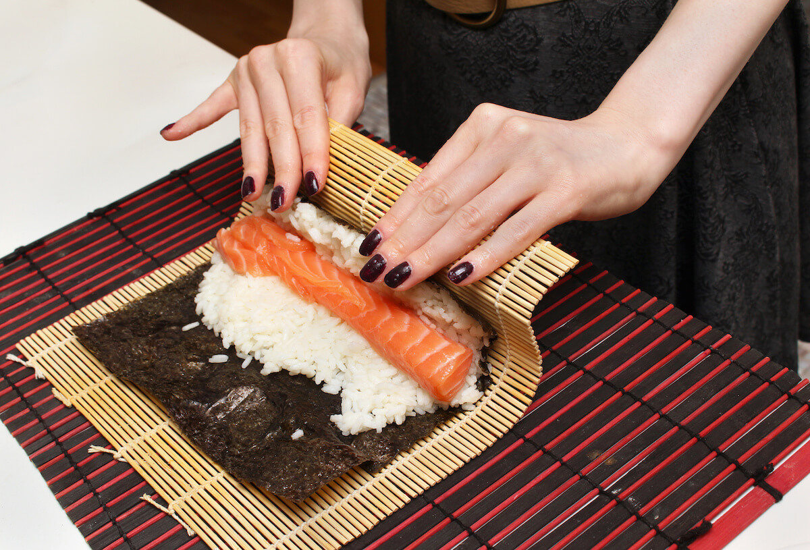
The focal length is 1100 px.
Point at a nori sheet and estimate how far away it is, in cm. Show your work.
Pixel: (239, 399)
Endpoints: (96, 320), (375, 470)
Apparent size = sqrt((375 - 96)^2 + (470 - 320)^2) = 317 px
Actual size: about 16.9 cm
Depth = focal length * actual size / apparent size = 1100 * 16.9 / 317 = 58.6 cm
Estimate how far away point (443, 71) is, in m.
0.74
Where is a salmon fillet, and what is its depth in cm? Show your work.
Pixel: (347, 303)
Endpoints: (231, 227), (464, 378)
Apparent size = sqrt((464 - 231)^2 + (378 - 227)^2) = 278 px
Actual size: about 15.5 cm
Depth = focal length * actual size / apparent size = 1100 * 15.5 / 278 = 61.3 cm
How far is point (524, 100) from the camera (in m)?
0.71
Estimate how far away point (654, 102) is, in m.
0.59
